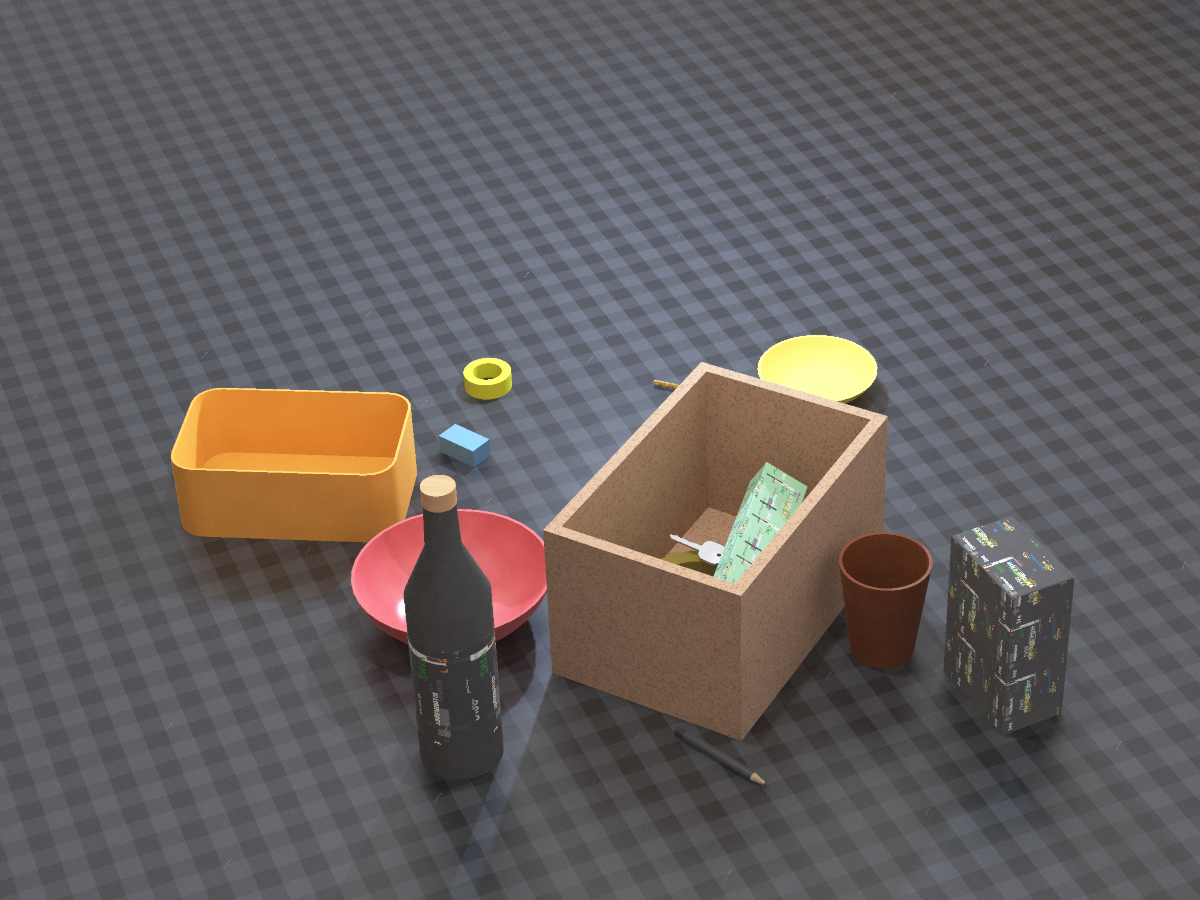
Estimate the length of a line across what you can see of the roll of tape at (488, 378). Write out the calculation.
True size ~ 5.1 cm
Opposite edges: (464, 378), (511, 378)
Size in the image = 511 - 464 = 47 px
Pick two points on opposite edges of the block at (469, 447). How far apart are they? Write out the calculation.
True size ~ 5.4 cm
Opposite edges: (441, 435), (488, 456)
Size in the image = sqrt((488 - 441)**2 + (456 - 435)**2) = 51 px
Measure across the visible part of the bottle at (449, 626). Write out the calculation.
True size ~ 7.4 cm
Opposite edges: (407, 630), (493, 623)
Size in the image = sqrt((493 - 407)**2 + (630 - 623)**2) = 86 px
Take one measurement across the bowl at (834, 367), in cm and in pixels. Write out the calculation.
True size ~ 12.0 cm
Opposite edges: (768, 349), (873, 379)
Size in the image = sqrt((873 - 768)**2 + (379 - 349)**2) = 109 px
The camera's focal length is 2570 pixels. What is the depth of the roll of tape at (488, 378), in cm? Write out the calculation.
Depth = focal length * true size / size in the image = 2570 * 5.1 / 47 = 278.9 cm
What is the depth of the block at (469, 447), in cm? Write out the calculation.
Depth = focal length * true size / size in the image = 2570 * 5.4 / 51 = 272.1 cm
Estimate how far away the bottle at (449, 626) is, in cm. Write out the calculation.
Depth = focal length * true size / size in the image = 2570 * 7.4 / 86 = 221.1 cm
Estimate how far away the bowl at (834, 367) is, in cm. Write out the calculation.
Depth = focal length * true size / size in the image = 2570 * 12.0 / 109 = 282.9 cm
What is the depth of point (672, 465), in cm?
248.6
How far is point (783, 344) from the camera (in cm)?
278.2
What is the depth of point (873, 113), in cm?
324.4
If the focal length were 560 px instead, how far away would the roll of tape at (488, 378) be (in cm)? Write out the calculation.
Depth = focal length * true size / size in the image = 560 * 5.1 / 47 = 60.8 cm
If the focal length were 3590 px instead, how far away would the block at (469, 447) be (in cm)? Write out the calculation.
Depth = focal length * true size / size in the image = 3590 * 5.4 / 51 = 380.1 cm
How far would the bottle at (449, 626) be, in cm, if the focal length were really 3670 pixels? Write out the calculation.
Depth = focal length * true size / size in the image = 3670 * 7.4 / 86 = 315.8 cm
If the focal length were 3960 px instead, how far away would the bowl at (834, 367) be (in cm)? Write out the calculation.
Depth = focal length * true size / size in the image = 3960 * 12.0 / 109 = 436.0 cm
